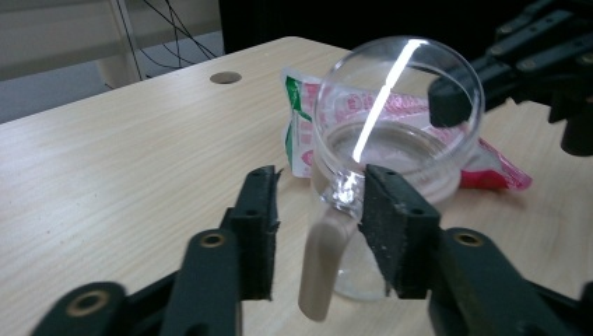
Measured from the camera, the farther of point [251, 168] and point [297, 234] is point [251, 168].
Point [543, 275] appears at a camera distance of 218 mm.
Of point [409, 275] and point [283, 277], the more distant from the viewpoint is point [283, 277].
